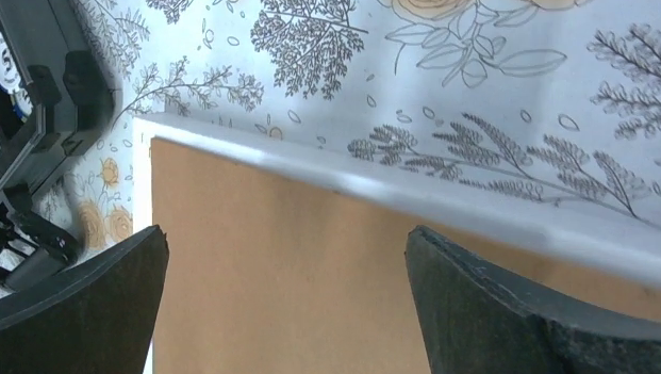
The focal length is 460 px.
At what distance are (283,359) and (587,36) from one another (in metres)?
0.187

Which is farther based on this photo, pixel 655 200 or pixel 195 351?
pixel 195 351

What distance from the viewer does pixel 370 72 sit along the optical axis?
192 mm

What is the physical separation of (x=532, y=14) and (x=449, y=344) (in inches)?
4.45

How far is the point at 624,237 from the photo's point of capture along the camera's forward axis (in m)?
0.153

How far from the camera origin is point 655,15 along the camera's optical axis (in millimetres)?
144

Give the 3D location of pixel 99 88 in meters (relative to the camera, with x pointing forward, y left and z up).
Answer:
(0.267, 0.141, 0.060)

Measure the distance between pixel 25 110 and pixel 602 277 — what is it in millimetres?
311

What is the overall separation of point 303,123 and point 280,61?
0.102 ft

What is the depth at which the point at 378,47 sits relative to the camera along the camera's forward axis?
188 mm

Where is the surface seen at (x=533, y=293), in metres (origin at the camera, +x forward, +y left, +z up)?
(0.092, -0.039, -0.020)

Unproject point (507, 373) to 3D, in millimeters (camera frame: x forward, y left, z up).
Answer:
(84, -31, -33)

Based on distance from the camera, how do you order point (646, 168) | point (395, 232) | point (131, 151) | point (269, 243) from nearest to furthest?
point (646, 168) → point (395, 232) → point (269, 243) → point (131, 151)

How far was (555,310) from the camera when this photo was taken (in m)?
0.082

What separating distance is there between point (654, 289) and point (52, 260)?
0.351 meters

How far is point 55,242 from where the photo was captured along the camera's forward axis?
0.311 m

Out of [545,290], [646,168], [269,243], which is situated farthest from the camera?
[269,243]

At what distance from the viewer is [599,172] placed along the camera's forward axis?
0.159 metres

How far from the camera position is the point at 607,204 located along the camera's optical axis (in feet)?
0.524

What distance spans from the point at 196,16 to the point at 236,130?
0.065 m

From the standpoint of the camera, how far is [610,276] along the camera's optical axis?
0.155 m

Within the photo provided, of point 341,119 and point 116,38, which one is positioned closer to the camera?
point 341,119
